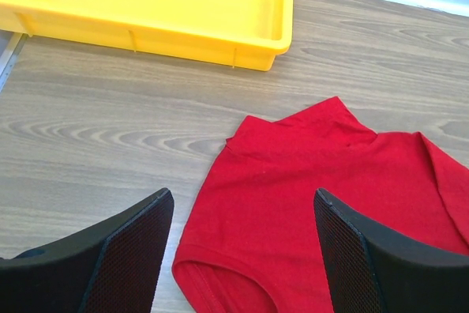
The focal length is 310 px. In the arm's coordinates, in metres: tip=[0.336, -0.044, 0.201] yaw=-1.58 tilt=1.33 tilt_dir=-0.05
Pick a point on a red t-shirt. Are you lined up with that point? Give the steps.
Red t-shirt: at (248, 268)
Going straight down, the gripper lands at: (221, 253)
Gap right in the image ≈ 0.027 m
Gap up in the image ≈ -0.013 m
Image right, in the arm's axes = (cos(yaw), sin(yaw)) = (cos(-1.58), sin(-1.58)) = (-0.009, -1.000)
Image up, in the arm's axes = (-sin(yaw), cos(yaw)) = (1.000, -0.009)
Move = gap right × image right + gap up × image up = 0.027 × (-0.009, -1.000) + (-0.013) × (1.000, -0.009) = (-0.013, -0.027) m
New position = tip + move = (0.336, -0.044) + (-0.013, -0.027) = (0.323, -0.071) m
Distance to move = √((-0.013)² + (-0.027)²) = 0.030 m
Lined up (within 0.02 m)? 0.030 ≥ 0.02, so no
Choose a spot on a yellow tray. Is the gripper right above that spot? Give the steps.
Yellow tray: at (213, 13)
Going straight down, the gripper lands at: (221, 253)
Gap right in the image ≈ -0.028 m
Gap up in the image ≈ 0.332 m
Image right, in the arm's axes = (cos(yaw), sin(yaw)) = (cos(-1.58), sin(-1.58)) = (-0.009, -1.000)
Image up, in the arm's axes = (-sin(yaw), cos(yaw)) = (1.000, -0.009)
Move = gap right × image right + gap up × image up = -0.028 × (-0.009, -1.000) + 0.332 × (1.000, -0.009) = (0.332, 0.025) m
New position = tip + move = (0.336, -0.044) + (0.332, 0.025) = (0.668, -0.019) m
Distance to move = √(0.332² + 0.025²) = 0.333 m
Lined up (within 0.02 m)? 0.333 ≥ 0.02, so no
